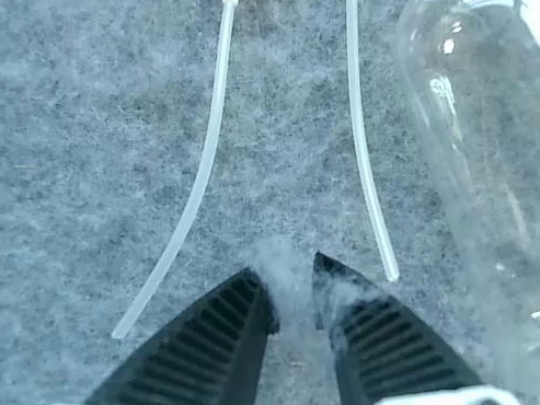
Q: Not the pixel distance, the real one: how far is the bottle located at 531,153 from the spot at pixel 2,196? Round it.
A: Roughly 14 cm.
Q: Need depth of the bottle located at 531,153 from the camera. Round it.
A: Roughly 13 cm.
Q: What's the range from the camera to the spot at pixel 438,243? Round it.
A: Roughly 13 cm.
Q: Roughly how far is the spot at pixel 438,243 from the spot at pixel 113,142 in the actual scene? Round it.
A: Roughly 9 cm.
Q: depth of the spot at pixel 233,46
Round it.
A: Roughly 14 cm.
Q: Roughly how far is the spot at pixel 218,178 from the spot at pixel 301,229 in the actual scene? Round it.
A: Roughly 3 cm.
Q: How far is the spot at pixel 218,178 from me, looking through this camera? Round it.
A: Roughly 14 cm.
Q: Could you estimate how far the spot at pixel 301,229 is from the camera? Round it.
A: Roughly 13 cm.
